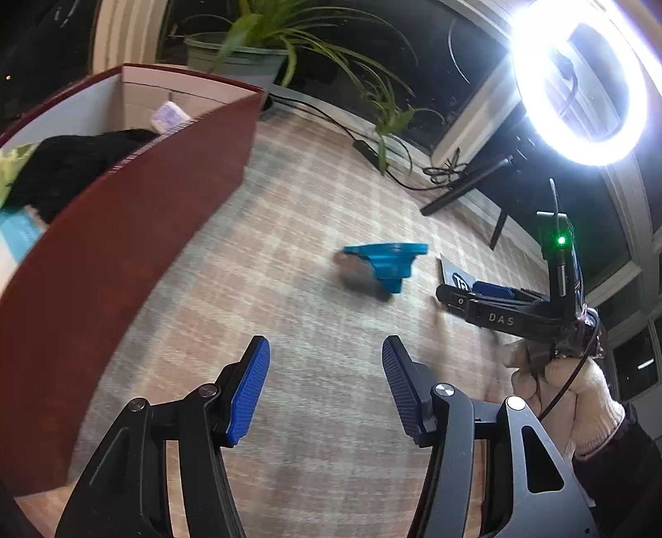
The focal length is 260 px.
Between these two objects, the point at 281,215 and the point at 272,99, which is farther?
the point at 272,99

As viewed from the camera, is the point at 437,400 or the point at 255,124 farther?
the point at 255,124

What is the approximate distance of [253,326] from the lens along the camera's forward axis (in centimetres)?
16.7

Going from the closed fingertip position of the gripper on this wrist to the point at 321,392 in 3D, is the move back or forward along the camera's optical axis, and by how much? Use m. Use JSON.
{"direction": "forward", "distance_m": 0.031}

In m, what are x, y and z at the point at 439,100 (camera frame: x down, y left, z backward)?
(-0.293, -0.190, -0.320)

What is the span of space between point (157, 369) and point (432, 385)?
15.1cm

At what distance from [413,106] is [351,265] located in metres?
0.323

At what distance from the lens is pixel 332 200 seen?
27.1cm

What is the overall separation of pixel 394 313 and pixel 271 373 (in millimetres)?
122

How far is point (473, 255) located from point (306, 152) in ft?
0.942

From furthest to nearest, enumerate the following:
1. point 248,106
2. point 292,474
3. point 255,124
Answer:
point 255,124 > point 248,106 > point 292,474

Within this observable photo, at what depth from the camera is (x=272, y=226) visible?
0.219 meters

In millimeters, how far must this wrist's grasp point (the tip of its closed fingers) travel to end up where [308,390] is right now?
52

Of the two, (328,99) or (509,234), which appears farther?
(509,234)

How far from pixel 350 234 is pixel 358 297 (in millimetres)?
70

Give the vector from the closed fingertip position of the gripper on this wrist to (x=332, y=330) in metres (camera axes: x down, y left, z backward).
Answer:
(0.007, -0.005, -0.060)

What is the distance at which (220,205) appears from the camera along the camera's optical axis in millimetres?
204

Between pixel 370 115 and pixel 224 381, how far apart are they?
460 mm

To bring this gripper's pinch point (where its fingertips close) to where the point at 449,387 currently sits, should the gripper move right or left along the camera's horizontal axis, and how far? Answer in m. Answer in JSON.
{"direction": "right", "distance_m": 0.042}

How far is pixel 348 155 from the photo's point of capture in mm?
339

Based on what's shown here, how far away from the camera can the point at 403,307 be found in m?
0.229

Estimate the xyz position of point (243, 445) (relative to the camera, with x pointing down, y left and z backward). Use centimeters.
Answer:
(10.3, 5.0, -12.4)

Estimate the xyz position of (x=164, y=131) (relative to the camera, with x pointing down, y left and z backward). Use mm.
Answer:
(-111, 124, -143)

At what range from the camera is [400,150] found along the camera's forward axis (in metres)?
0.385

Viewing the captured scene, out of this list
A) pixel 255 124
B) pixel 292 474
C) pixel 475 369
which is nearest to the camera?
pixel 292 474

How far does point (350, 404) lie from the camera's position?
0.165 meters

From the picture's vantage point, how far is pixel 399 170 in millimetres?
375
